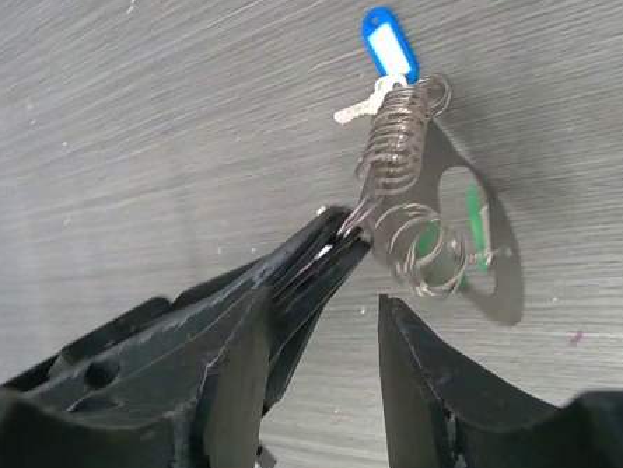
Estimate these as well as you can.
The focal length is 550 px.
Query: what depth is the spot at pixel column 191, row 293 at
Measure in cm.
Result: 20.7 centimeters
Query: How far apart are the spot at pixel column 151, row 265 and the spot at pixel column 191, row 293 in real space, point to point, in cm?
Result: 26.8 centimeters
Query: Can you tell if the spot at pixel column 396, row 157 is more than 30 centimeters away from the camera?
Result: no
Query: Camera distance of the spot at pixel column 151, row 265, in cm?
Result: 46.0 centimeters
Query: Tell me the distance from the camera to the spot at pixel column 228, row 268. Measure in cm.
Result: 40.5 centimeters
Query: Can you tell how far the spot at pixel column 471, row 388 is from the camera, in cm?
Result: 8.2 centimeters
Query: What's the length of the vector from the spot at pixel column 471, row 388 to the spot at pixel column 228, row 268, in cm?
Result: 33.4 centimeters
